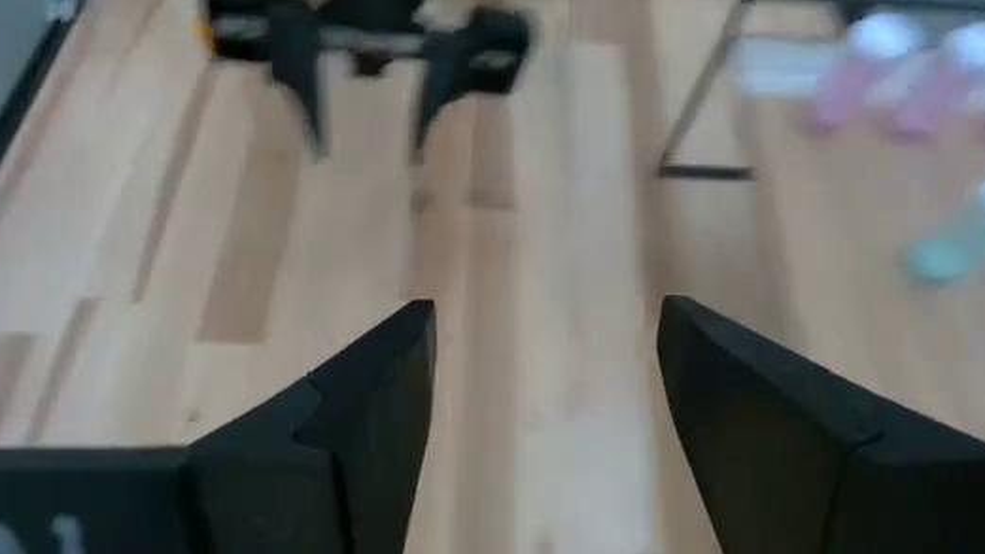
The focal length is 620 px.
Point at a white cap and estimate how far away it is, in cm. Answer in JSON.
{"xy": [885, 34], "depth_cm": 29.3}
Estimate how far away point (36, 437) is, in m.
0.376
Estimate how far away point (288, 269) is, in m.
0.442
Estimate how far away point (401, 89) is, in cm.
53.2
